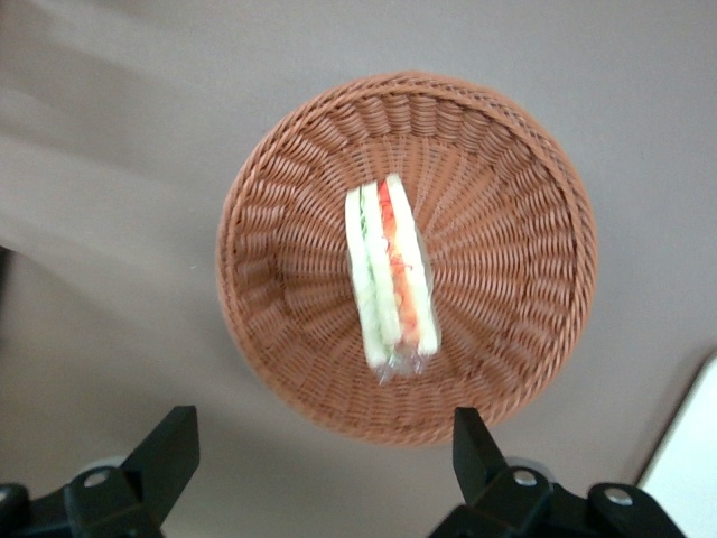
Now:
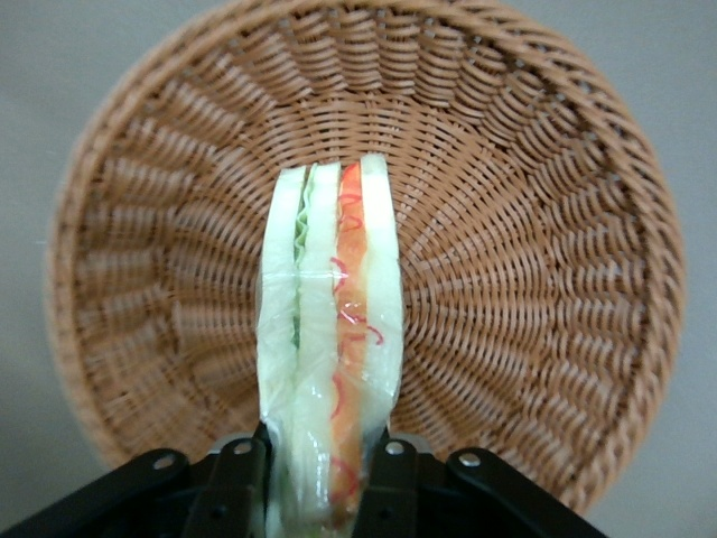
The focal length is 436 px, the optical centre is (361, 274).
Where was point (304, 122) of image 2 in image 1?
[346, 162]
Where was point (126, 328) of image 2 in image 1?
[261, 308]
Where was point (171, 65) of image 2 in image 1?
[272, 149]
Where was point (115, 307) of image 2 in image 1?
[254, 296]
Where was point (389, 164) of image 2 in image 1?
[403, 178]
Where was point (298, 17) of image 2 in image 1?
[337, 107]
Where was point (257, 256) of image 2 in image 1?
[332, 249]
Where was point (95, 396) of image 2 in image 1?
[255, 349]
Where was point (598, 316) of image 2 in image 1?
[551, 247]
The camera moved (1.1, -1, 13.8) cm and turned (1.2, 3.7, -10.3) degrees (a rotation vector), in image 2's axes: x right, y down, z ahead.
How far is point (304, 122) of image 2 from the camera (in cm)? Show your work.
Match in image 1: (346, 162)
Lens distortion: small
Corrected for the turn = (346, 162) rotated by (-1.2, -3.7, 10.3) degrees = (337, 168)
Disparity in y = 168 - 122 = 46 px
Pixels from centre = 168 - 274 = -106 px
Depth = (focal length * move down - pixels from centre * move ahead) / disparity = (436 * (-1) - (-106) * 13.8) / 46 = (-436 - (-1462.8)) / 46 = 1026.8 / 46 = 22.3 cm
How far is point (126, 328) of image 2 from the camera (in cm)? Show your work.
Match in image 1: (261, 308)
Lens distortion: small
Corrected for the turn = (261, 308) rotated by (-1.2, -3.7, 10.3) degrees = (225, 296)
Disparity in x = 225 - 126 = 99 px
Pixels from centre = 225 - 361 = -136 px
Depth = (focal length * move right - pixels from centre * move ahead) / disparity = (436 * 1.1 - (-136) * 13.8) / 99 = (479.6 - (-1876.8)) / 99 = 2356.4 / 99 = 23.8 cm
